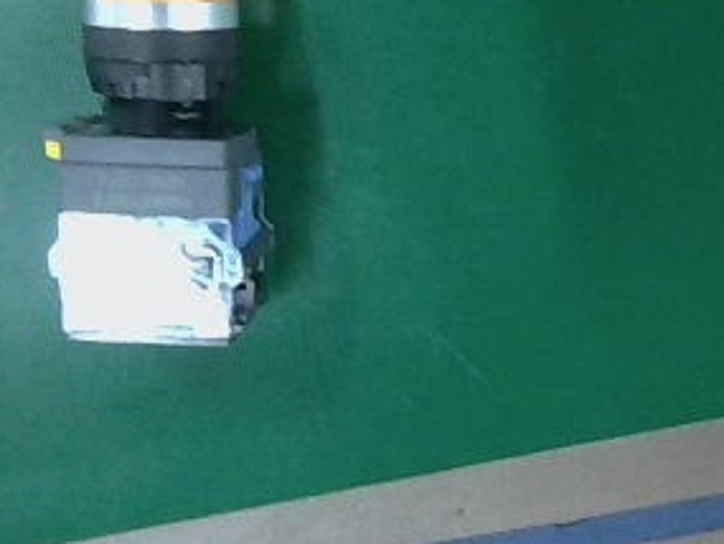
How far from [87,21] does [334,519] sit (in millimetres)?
163

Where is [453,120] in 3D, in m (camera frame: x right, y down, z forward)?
(0.019, -0.032, 0.249)

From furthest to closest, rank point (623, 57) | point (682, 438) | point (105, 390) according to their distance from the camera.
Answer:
point (682, 438) > point (105, 390) > point (623, 57)

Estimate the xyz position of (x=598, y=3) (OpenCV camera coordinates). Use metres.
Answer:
(0.049, -0.056, 0.241)

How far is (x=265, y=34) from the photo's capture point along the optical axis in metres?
0.25

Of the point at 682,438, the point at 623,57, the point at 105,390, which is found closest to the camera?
the point at 623,57

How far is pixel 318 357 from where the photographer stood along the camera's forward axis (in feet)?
0.85

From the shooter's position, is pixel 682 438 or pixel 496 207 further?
pixel 682 438

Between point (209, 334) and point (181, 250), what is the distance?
1.8 cm

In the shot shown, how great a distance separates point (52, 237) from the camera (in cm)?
26.3

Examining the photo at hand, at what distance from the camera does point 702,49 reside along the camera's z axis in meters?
0.24

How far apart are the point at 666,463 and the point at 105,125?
0.590ft

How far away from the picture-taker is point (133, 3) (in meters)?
0.23

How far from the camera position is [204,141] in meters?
0.24

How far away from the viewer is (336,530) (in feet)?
1.12

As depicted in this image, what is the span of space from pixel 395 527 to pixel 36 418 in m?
0.11

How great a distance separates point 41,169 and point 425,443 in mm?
101

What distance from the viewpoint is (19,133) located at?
0.26 meters

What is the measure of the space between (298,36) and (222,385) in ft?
0.25

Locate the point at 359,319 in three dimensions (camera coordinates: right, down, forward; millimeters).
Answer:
(0, 10, 256)

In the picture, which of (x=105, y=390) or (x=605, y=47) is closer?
(x=605, y=47)

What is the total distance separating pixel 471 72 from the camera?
0.25 meters

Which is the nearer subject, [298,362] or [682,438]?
[298,362]
